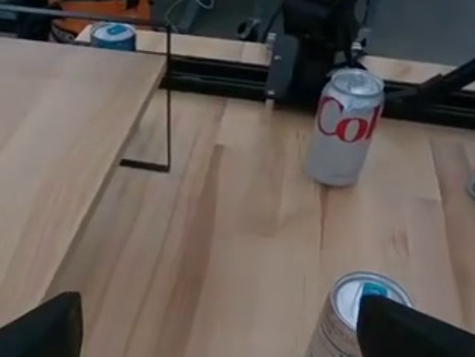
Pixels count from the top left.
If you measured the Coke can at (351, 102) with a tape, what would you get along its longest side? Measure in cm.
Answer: Approximately 13.0 centimetres
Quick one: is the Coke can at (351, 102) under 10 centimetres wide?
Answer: Yes
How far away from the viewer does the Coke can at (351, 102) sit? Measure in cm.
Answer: Approximately 49.5 centimetres
